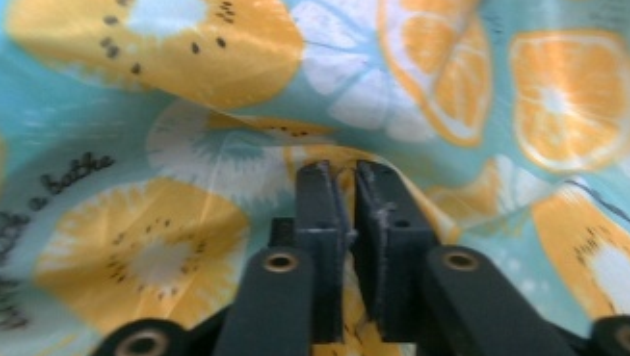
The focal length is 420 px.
> From this vantage point, how far off is the spot at pixel x=72, y=218?
[A] 28.5 cm
[B] 16.7 cm
[C] 9.8 cm
[D] 5.8 cm
[C] 9.8 cm
> how about the spot at pixel x=324, y=260, is it farther than 20 cm from the camera
[A] Yes
[B] No
[B] No
> Checking: how far is the spot at pixel x=463, y=274 from my camera right now?
[A] 6.6 cm
[B] 10.8 cm
[C] 2.4 cm
[D] 4.0 cm
[A] 6.6 cm
